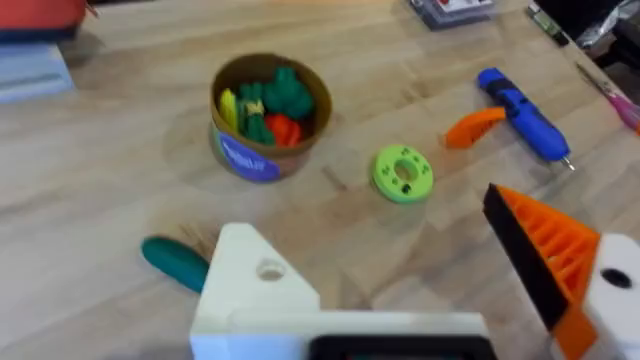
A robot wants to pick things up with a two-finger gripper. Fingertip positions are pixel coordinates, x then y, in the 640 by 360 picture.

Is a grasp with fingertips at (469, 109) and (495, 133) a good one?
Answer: Yes

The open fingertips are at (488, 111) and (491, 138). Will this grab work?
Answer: Yes

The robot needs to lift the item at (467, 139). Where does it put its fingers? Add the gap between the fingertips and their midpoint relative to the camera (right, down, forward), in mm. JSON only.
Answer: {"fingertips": [[457, 114], [503, 127]], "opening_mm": 81, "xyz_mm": [248, -95, 550]}

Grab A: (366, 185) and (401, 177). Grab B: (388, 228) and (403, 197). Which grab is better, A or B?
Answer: A

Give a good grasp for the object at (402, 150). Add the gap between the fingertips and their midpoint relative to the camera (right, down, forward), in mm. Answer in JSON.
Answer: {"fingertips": [[398, 172], [422, 210]], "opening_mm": 66, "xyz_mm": [134, 11, 522]}

